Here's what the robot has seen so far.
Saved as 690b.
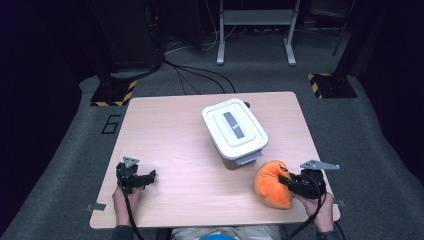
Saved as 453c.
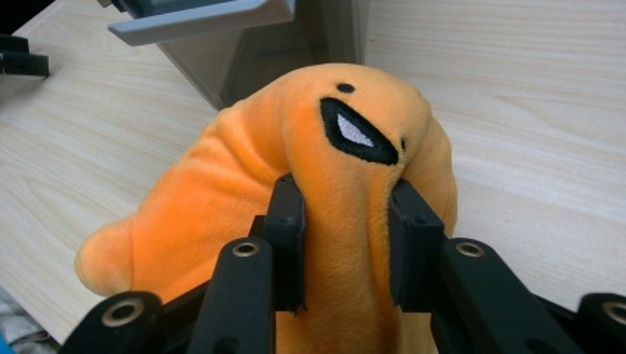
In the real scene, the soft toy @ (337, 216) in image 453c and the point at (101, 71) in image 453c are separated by 397mm, point to point.
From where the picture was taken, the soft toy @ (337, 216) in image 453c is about 82mm away.
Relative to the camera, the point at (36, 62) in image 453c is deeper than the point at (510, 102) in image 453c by 156mm.
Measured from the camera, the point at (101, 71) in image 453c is 363mm away.
